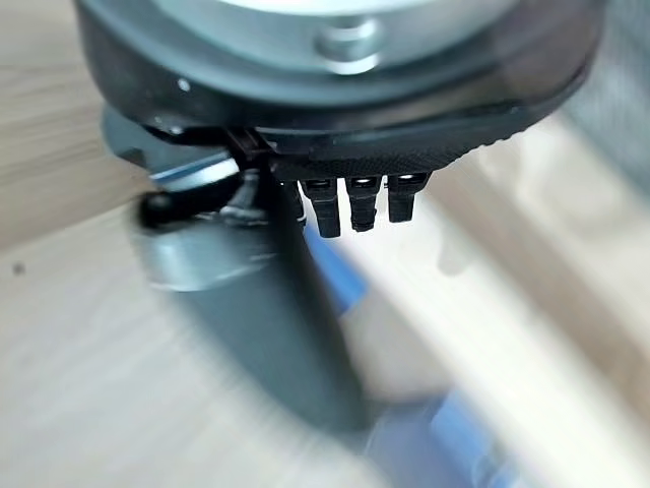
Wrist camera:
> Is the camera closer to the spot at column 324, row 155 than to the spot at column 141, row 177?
Yes
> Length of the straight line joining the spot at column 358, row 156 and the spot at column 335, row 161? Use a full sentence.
Going straight from the spot at column 358, row 156 to the spot at column 335, row 161 covers 0.2 in.
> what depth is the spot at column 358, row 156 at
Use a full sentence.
From the lens, the spot at column 358, row 156 is about 2.7 in away.
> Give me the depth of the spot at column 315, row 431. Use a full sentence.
Judging by eye, the spot at column 315, row 431 is 3.0 in from the camera.
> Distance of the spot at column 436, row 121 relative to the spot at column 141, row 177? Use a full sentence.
From the spot at column 141, row 177 to the spot at column 436, row 121 it is 20.6 in.
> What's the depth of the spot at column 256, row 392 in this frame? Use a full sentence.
In this image, the depth of the spot at column 256, row 392 is roughly 2.7 in.
